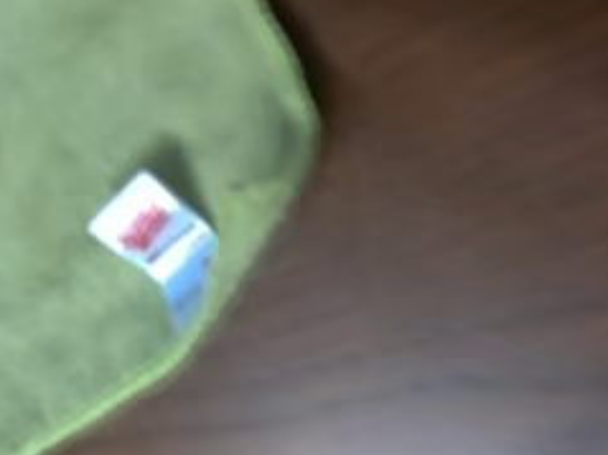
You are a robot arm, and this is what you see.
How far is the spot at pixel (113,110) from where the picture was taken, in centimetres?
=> 19.8 cm.
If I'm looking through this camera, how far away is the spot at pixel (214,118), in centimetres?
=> 19.0 cm.
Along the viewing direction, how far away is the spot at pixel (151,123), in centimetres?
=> 19.5 cm.
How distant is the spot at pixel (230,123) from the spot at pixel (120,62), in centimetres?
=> 3.2 cm.
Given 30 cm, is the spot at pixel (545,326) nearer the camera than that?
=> Yes.
